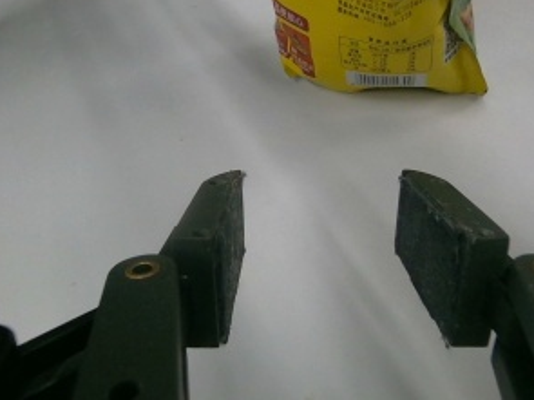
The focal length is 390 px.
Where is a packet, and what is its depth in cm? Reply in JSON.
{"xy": [375, 20], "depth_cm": 13.8}
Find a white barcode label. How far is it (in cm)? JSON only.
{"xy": [359, 78], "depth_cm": 17.3}
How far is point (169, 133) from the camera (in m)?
0.21
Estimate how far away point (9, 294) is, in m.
0.18
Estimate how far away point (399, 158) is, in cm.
17.2
